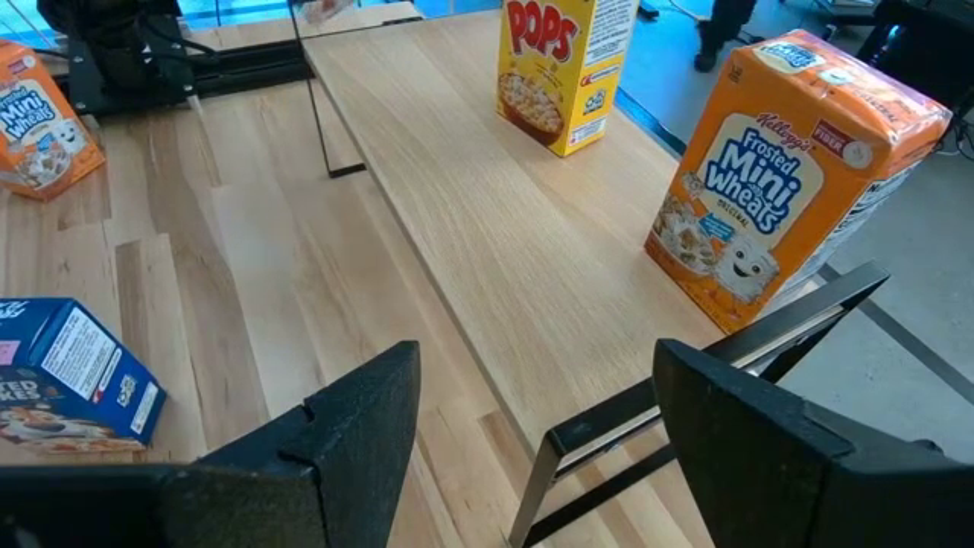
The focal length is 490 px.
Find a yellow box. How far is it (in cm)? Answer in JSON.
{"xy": [563, 35], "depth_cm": 28.3}
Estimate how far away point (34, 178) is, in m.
0.456
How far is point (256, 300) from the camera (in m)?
0.420
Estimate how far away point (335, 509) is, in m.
0.064
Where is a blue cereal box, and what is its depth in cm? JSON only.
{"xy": [82, 396], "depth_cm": 27.5}
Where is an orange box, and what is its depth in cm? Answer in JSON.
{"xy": [816, 131], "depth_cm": 18.1}
